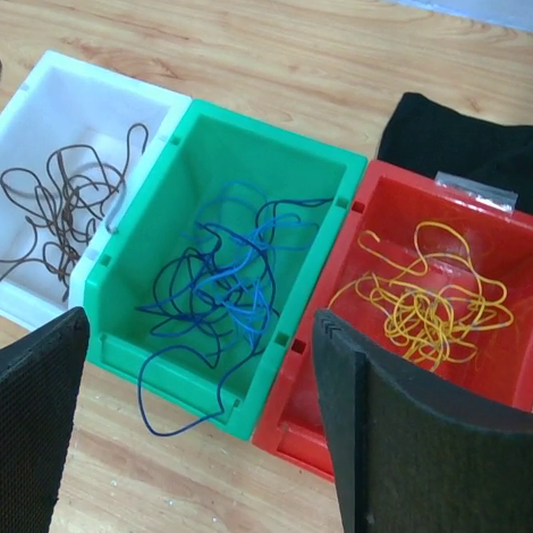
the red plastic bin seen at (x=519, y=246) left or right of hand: right
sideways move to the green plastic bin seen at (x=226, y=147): right: 0.4 in
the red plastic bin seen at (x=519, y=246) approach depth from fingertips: 4.2 in
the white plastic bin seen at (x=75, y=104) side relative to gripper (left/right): left
